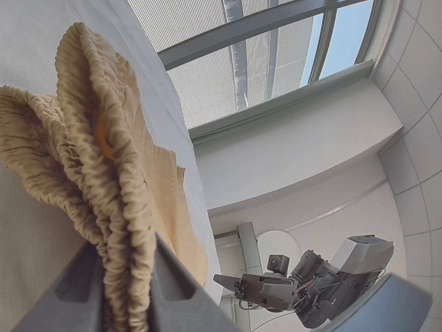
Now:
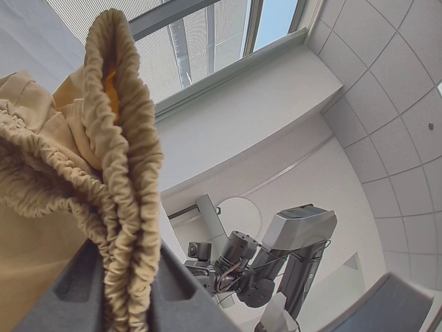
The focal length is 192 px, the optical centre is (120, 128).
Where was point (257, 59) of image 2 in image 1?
[321, 88]
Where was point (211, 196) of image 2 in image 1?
[254, 225]
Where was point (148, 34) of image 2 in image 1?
[212, 50]
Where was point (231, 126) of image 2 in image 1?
[287, 154]
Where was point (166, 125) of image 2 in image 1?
[219, 145]
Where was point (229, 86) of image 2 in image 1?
[289, 113]
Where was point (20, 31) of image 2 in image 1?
[119, 28]
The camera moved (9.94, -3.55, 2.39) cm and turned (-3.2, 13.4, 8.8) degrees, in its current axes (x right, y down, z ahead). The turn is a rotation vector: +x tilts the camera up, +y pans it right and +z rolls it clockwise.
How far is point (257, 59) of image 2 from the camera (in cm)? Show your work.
Same point in image 1: (321, 88)
Lens distortion: too large to triangulate
Depth ≈ 186.5 cm
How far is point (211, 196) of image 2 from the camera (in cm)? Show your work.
Same point in image 1: (254, 225)
Lens distortion: too large to triangulate
Depth ≈ 234.9 cm
